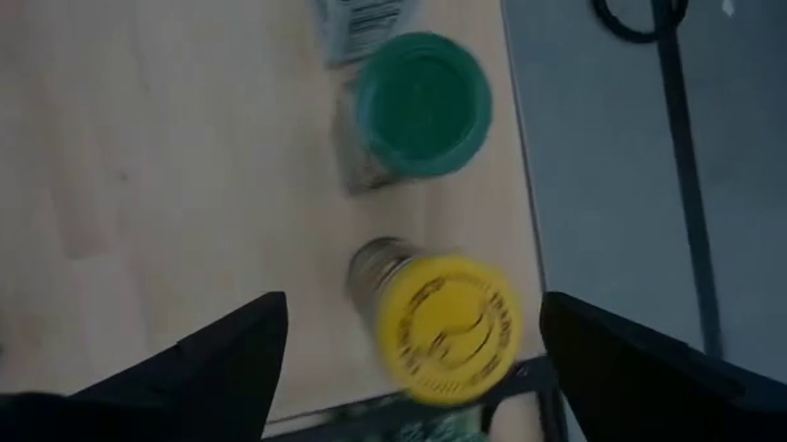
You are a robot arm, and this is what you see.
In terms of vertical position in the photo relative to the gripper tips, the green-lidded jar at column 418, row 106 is further up.
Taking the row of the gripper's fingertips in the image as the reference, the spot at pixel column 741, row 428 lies below it.
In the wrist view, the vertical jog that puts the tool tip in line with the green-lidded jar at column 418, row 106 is 5cm up.
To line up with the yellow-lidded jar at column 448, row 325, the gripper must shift right.
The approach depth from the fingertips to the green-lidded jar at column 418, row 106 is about 4cm.
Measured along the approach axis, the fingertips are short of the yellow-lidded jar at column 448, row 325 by 2cm.
